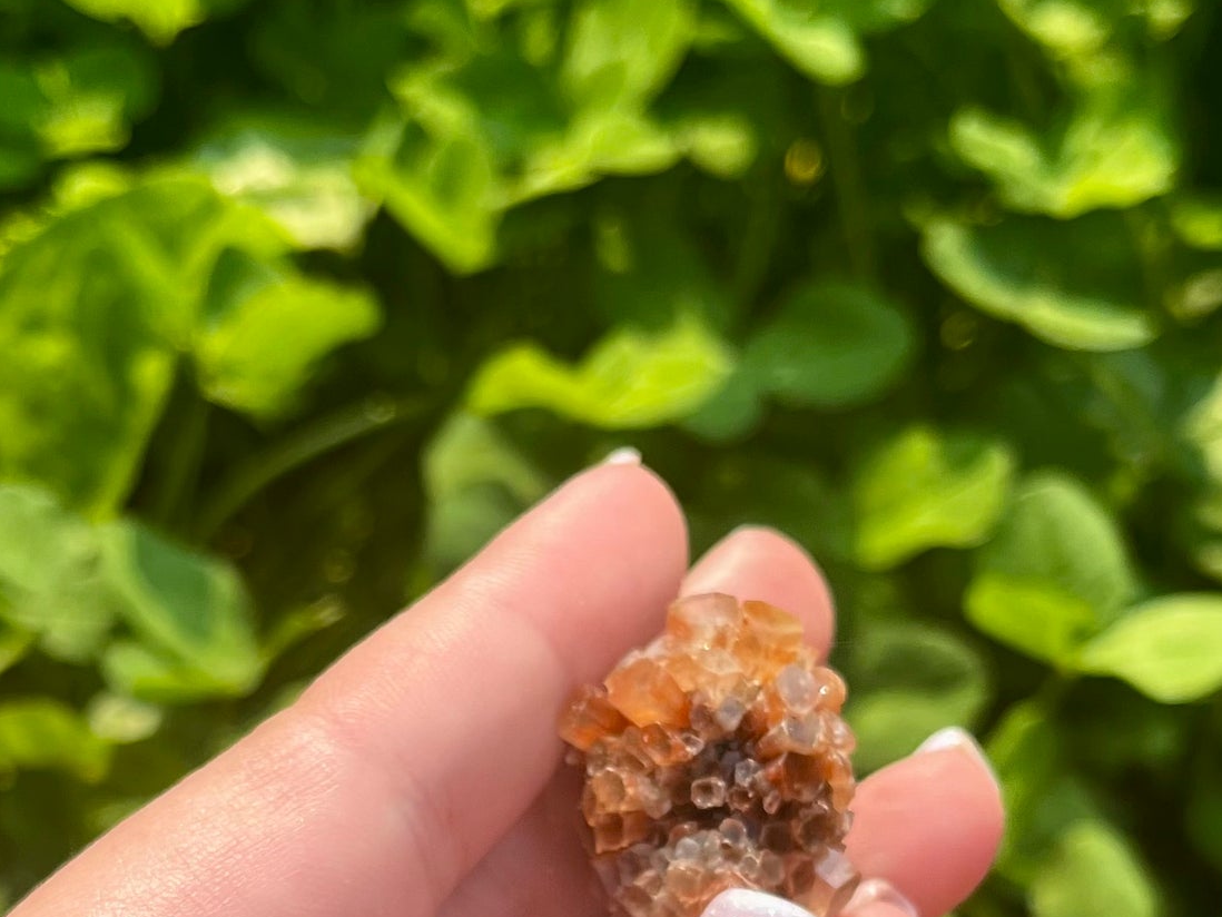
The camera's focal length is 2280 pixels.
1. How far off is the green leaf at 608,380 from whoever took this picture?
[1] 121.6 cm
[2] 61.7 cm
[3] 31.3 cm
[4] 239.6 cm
3
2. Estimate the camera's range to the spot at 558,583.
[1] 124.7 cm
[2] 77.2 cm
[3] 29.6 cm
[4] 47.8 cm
3
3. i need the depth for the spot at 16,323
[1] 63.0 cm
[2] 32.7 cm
2
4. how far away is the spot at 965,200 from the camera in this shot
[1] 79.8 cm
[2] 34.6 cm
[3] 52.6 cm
2
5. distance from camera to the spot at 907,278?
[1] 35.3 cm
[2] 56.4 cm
1
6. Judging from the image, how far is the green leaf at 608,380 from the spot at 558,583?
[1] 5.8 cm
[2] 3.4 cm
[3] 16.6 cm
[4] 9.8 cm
2
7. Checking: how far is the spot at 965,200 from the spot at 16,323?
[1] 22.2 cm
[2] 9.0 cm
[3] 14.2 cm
3
